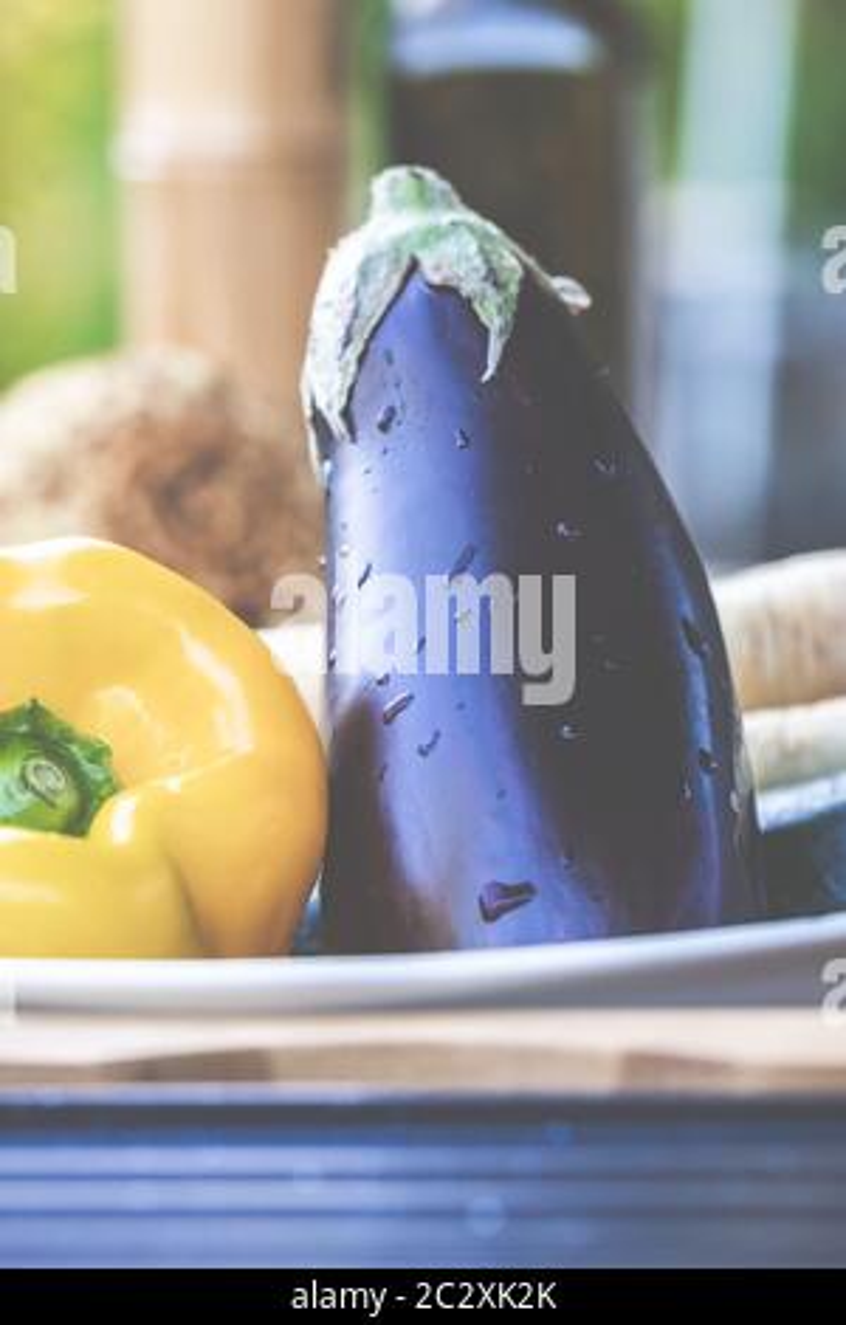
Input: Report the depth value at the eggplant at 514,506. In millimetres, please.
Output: 848
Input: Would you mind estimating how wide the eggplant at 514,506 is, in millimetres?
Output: 83
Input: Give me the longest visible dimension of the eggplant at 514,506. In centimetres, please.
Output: 17.5
